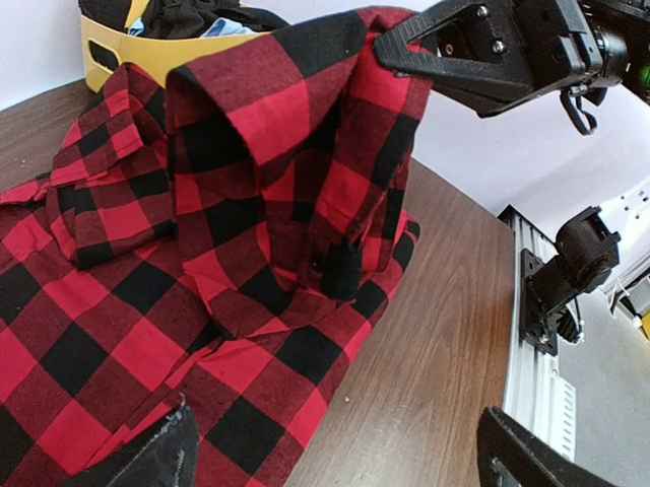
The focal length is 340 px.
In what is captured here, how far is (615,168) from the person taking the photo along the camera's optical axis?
450 millimetres

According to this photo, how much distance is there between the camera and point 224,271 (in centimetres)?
25.2

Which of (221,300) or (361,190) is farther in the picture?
(221,300)

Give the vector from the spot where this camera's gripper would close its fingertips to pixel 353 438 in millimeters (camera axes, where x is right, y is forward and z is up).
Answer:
(14, 133, -83)

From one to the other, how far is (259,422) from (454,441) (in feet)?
0.556

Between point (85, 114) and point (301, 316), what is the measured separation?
0.281 metres

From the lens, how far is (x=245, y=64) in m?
0.120

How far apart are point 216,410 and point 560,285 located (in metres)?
0.424

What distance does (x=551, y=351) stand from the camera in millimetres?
368

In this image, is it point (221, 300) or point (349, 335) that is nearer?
point (221, 300)

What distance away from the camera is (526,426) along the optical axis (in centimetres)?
28.4

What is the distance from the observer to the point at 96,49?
291 millimetres

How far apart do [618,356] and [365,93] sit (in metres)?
0.627

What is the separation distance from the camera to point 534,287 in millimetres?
421

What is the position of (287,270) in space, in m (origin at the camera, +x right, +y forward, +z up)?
(-0.035, 0.256, -0.013)

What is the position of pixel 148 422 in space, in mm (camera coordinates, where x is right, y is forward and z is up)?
(-114, 171, -104)

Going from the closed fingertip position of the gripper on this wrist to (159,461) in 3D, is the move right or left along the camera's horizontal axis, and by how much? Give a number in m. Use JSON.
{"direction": "left", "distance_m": 0.046}

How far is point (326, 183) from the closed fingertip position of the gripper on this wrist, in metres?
0.127

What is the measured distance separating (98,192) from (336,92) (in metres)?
0.237

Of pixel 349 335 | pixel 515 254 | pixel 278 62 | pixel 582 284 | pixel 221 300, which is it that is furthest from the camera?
pixel 515 254

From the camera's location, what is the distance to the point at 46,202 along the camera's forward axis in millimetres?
223

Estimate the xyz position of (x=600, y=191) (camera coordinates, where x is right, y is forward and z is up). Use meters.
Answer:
(0.489, 0.487, 0.115)

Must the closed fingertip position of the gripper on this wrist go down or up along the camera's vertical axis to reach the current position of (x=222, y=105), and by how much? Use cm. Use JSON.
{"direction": "up", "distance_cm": 11.1}

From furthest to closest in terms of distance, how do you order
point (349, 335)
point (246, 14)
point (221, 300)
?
1. point (246, 14)
2. point (349, 335)
3. point (221, 300)

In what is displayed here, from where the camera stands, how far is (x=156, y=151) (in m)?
0.302

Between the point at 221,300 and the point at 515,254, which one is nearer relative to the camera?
the point at 221,300

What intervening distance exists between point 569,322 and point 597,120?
332 mm
